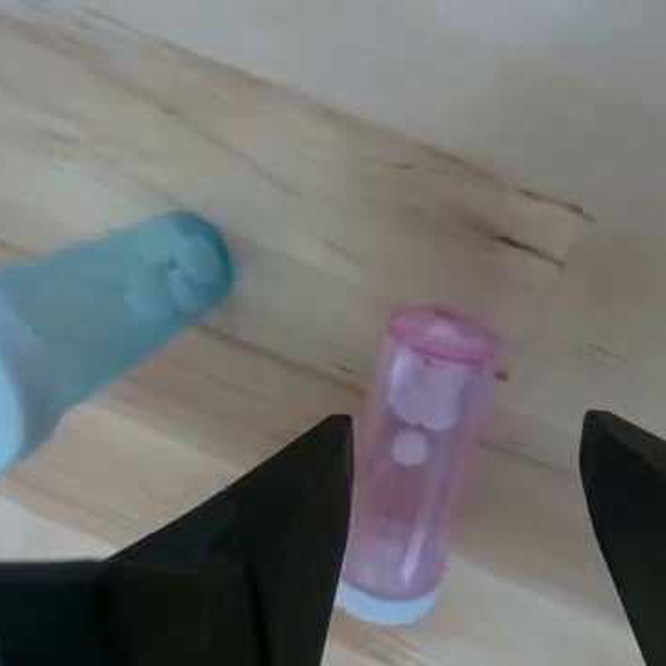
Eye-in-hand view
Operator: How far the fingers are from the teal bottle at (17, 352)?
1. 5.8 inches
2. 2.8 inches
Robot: 2
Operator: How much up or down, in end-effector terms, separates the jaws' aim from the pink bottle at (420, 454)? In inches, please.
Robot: down: 0.3 inches
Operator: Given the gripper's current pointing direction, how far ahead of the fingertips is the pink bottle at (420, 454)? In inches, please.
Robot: 0.3 inches
